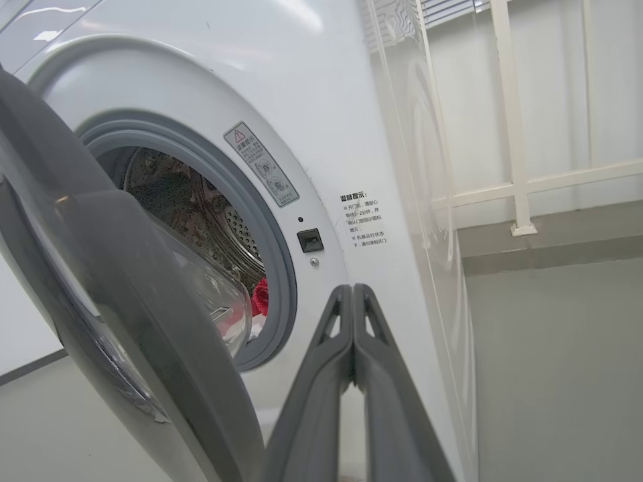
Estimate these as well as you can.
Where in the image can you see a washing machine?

column 315, row 100

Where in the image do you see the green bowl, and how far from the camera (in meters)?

not in view

